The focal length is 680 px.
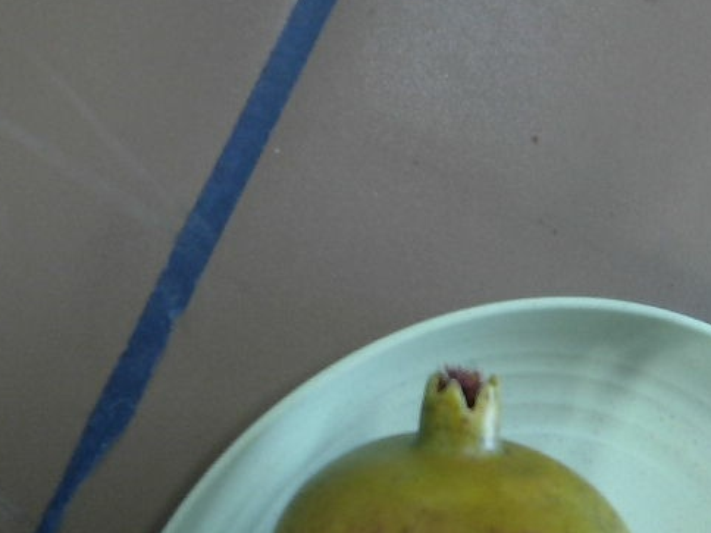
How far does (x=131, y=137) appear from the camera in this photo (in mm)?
186

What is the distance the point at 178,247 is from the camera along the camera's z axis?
187 mm

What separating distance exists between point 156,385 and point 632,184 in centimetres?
15.0

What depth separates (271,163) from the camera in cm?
19.0

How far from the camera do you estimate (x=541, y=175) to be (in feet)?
0.66

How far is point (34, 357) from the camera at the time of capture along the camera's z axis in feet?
0.60

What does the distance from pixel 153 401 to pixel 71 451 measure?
0.02 m

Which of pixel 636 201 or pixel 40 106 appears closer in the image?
pixel 40 106

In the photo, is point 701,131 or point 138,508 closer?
point 138,508

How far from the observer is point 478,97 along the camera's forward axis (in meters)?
0.20

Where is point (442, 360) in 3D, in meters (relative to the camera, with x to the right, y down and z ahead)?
(0.023, 0.025, 0.179)

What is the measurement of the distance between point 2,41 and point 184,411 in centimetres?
11.1

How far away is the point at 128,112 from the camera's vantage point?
0.610 ft

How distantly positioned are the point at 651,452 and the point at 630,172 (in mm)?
83

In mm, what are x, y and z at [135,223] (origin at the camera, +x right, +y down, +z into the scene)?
(-59, -12, 186)

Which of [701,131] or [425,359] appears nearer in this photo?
[425,359]

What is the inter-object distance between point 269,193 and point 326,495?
84mm

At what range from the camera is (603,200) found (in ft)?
0.66

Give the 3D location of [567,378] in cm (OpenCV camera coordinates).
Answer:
(5.9, 3.1, 18.9)

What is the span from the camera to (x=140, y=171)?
0.19 m

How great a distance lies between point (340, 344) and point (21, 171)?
97 millimetres
